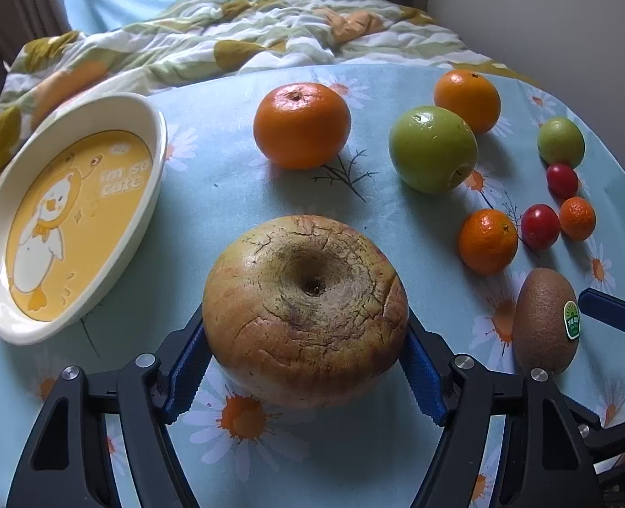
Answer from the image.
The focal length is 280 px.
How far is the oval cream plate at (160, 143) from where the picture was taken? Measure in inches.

Maybe 5.2 in.

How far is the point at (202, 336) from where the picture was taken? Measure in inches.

Maybe 3.6 in.

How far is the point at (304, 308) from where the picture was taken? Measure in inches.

Maybe 3.1 in.

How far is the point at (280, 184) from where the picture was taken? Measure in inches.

Maybe 6.6 in.

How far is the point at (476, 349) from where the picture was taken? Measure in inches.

Maybe 5.1 in.

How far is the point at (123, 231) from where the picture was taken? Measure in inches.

Maybe 5.6 in.

